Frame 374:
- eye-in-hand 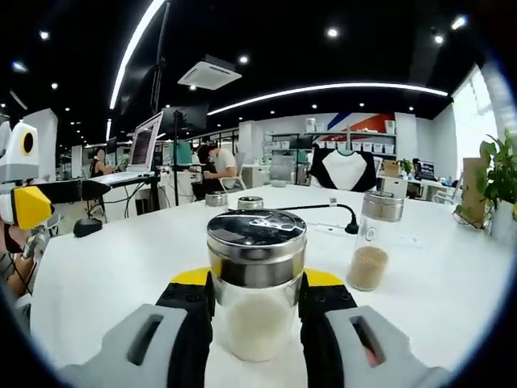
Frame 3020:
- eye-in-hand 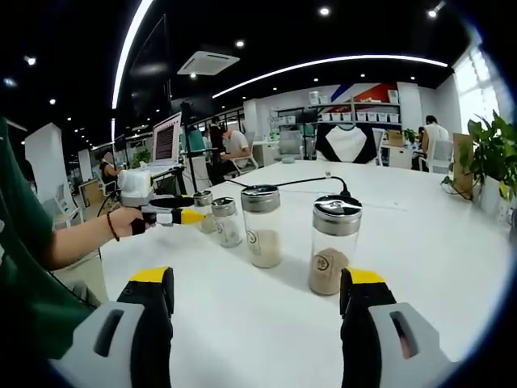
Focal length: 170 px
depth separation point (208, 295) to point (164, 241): 14 centimeters
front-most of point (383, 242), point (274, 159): Point (383, 242)
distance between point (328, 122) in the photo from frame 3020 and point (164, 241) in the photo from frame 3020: 515 centimeters
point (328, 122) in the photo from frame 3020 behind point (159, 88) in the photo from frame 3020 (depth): 146 centimeters
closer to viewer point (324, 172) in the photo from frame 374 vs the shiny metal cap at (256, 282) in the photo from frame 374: The shiny metal cap at (256, 282) in the photo from frame 374
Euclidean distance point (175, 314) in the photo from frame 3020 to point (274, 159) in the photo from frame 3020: 339 centimeters
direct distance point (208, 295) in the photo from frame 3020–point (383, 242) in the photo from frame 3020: 31 centimeters
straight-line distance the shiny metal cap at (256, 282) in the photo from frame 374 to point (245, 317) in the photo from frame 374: 3 centimeters
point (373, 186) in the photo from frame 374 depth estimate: 90 centimeters
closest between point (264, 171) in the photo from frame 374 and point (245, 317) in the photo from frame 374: Point (245, 317) in the photo from frame 374
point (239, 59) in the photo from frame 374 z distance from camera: 217 centimeters
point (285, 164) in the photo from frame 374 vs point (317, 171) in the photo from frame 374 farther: Point (285, 164) in the photo from frame 374
